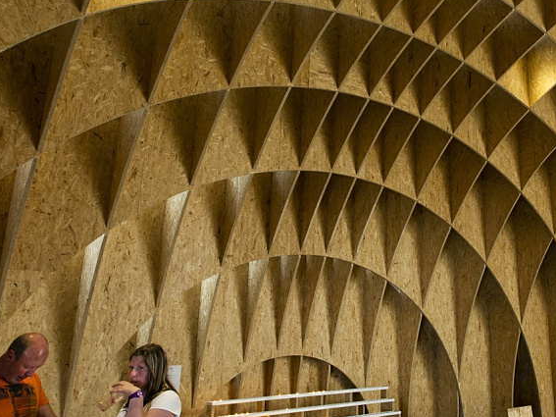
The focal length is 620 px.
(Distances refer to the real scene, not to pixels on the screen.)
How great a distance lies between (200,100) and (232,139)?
962mm

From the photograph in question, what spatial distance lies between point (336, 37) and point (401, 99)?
2115mm

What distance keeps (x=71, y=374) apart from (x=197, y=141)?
14.8ft

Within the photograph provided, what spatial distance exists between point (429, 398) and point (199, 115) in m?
11.3

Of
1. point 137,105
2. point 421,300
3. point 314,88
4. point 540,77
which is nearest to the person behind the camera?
point 137,105

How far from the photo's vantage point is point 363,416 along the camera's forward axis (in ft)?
47.4

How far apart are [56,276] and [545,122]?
11.1 m

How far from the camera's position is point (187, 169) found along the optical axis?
1157 cm

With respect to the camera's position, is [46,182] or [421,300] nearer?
[46,182]

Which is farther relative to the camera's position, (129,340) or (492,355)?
(492,355)

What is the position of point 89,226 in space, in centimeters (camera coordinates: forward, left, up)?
(1079, 301, -27)

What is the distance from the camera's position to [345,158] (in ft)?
44.4

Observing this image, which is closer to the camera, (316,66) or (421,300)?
(316,66)

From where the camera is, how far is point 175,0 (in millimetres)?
9200

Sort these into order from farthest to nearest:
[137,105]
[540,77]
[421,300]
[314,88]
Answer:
[421,300] → [540,77] → [314,88] → [137,105]

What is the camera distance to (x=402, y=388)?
1708cm

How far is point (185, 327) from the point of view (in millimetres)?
13577

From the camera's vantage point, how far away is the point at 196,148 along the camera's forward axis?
11557mm

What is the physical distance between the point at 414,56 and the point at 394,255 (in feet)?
18.1

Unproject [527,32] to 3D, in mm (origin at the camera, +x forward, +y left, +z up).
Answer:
(12642, -5354, 3792)

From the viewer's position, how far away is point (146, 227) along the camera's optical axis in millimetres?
12587

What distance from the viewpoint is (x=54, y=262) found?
34.2 feet

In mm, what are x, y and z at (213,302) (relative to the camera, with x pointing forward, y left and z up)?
(13637, 1309, -1967)
